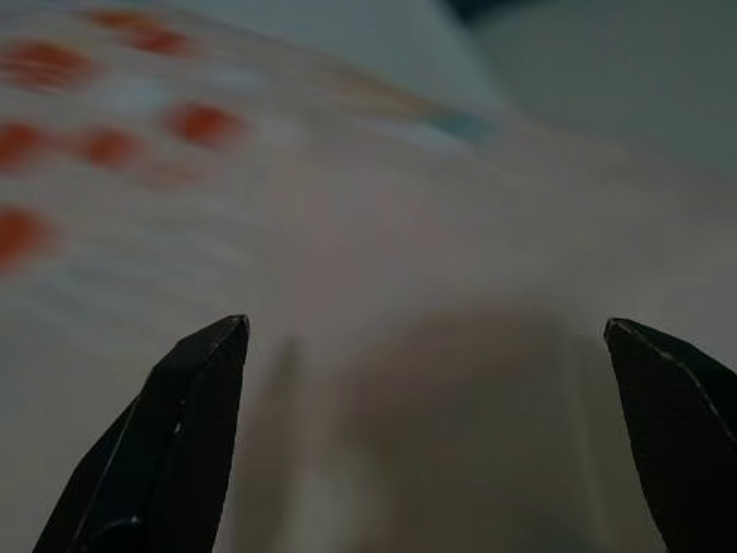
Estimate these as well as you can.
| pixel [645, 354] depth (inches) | 3.6 |
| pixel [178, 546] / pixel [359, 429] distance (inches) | 2.6 |
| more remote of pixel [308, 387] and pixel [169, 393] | pixel [308, 387] |
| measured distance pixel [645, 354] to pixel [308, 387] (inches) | 3.1 |
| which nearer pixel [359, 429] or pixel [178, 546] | pixel [178, 546] |
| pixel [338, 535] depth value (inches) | 5.1 |
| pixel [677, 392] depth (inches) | 3.2 |
